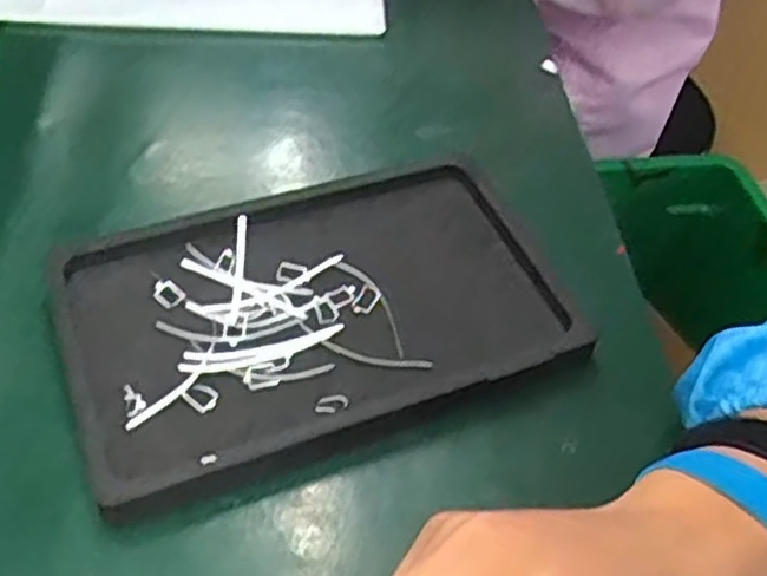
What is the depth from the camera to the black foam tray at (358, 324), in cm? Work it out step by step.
Edges: (71, 403), (528, 244)
Real size parallel to the image plane: about 24.8 cm
Size in pixels = sqrt((528 - 71)^2 + (403 - 244)^2) = 484 px
Focal length: about 850 px
Depth = focal length * real size / size in pixels = 850 * 24.8 / 484 = 43.6 cm
